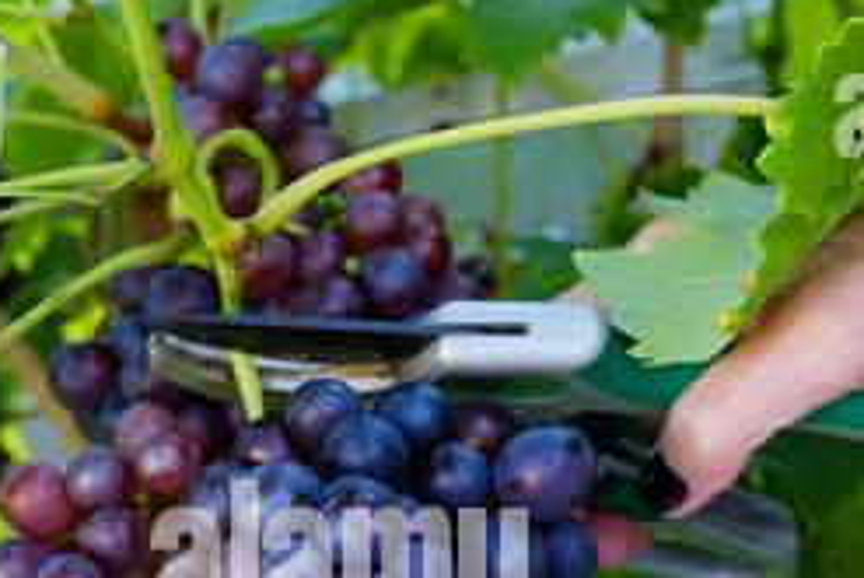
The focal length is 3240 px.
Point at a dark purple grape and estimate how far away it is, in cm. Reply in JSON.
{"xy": [547, 471], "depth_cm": 67.7}
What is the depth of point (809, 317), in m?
0.673
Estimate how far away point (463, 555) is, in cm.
67.0
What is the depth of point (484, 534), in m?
0.676
